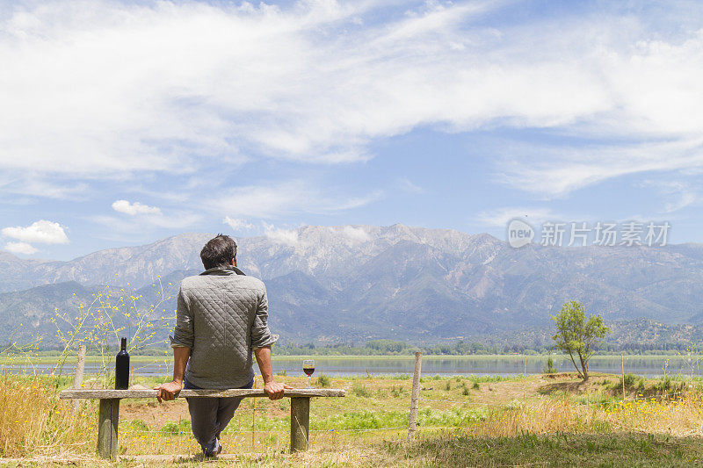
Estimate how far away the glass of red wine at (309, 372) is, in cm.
592.2
